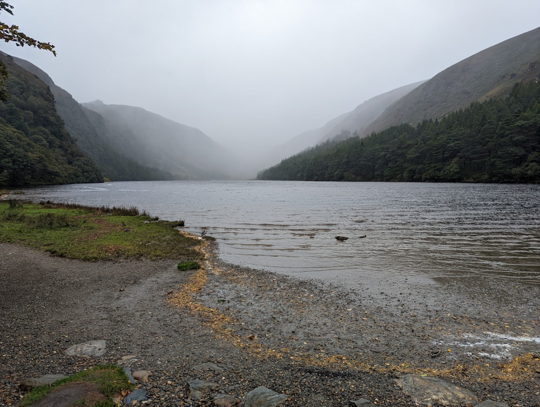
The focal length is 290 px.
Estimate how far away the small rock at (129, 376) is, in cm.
620.7
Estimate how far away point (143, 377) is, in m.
6.25
